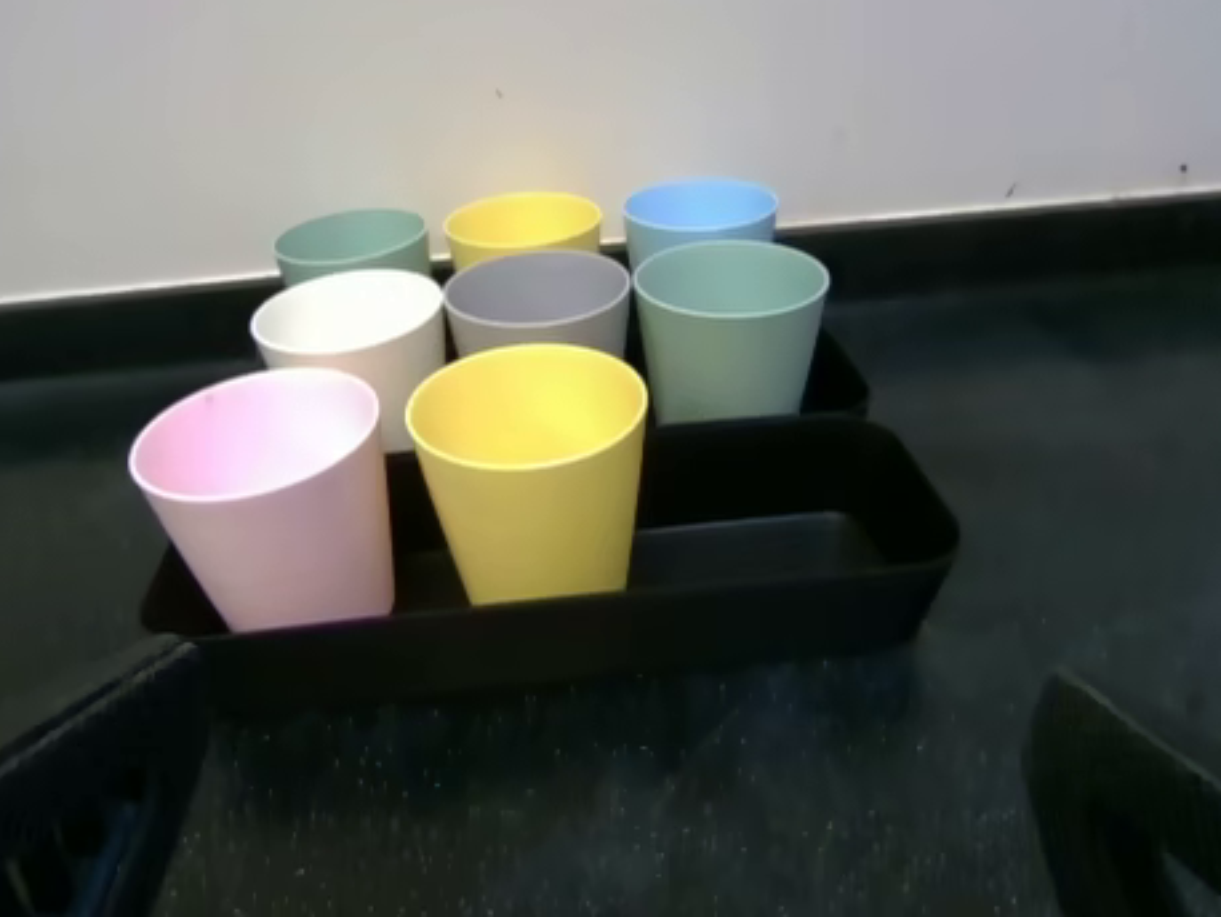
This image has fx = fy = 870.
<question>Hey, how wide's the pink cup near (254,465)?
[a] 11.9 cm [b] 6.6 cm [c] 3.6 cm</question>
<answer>b</answer>
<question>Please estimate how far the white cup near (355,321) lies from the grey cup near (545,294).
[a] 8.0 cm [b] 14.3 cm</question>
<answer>a</answer>
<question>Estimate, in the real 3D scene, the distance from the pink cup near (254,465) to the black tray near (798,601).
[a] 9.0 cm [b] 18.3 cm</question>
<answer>b</answer>
